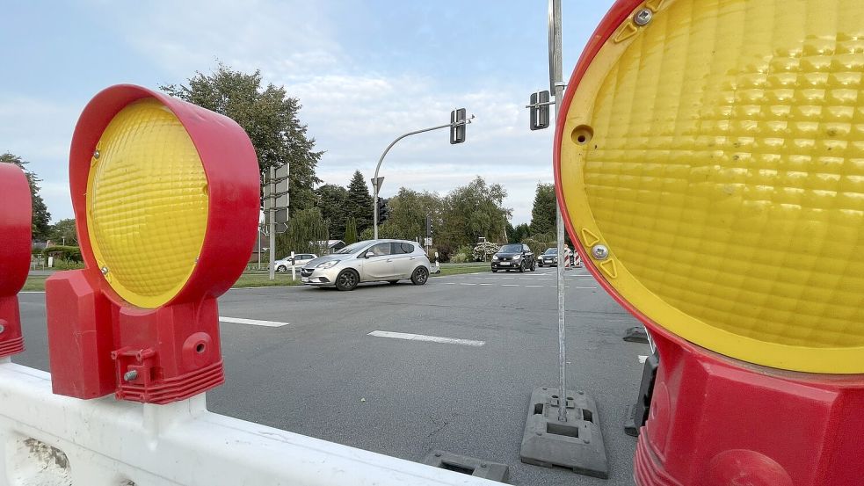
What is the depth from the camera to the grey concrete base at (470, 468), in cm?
170.2
